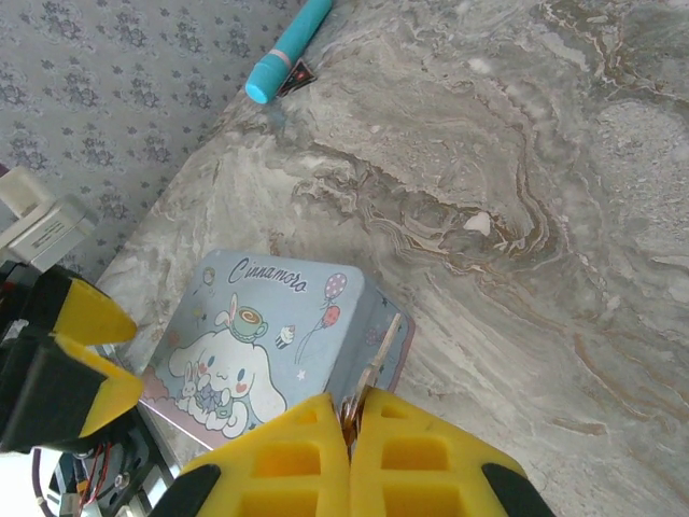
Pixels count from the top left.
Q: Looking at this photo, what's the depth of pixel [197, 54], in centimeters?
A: ~69 centimeters.
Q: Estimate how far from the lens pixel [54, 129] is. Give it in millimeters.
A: ~591 millimeters.
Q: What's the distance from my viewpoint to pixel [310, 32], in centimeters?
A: ~62 centimeters.
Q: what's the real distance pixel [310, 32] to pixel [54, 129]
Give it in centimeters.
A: ~39 centimeters.
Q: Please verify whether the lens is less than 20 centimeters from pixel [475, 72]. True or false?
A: False.
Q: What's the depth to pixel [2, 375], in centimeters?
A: ~21 centimeters.
